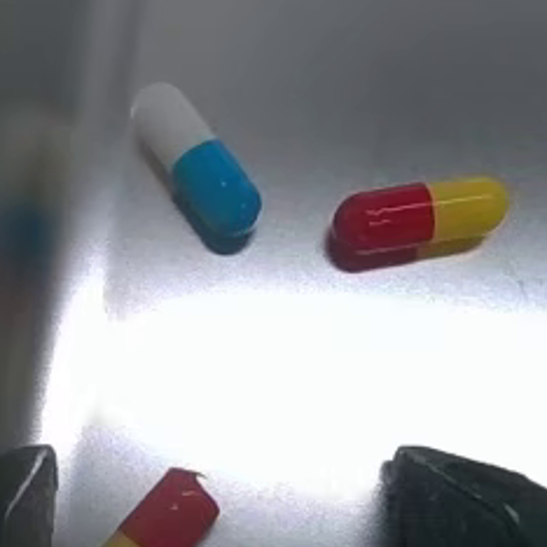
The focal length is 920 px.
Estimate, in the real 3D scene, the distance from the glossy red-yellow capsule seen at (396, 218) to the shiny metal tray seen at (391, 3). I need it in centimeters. approximately 3 centimeters
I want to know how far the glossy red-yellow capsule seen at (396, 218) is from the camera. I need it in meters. approximately 0.10 meters
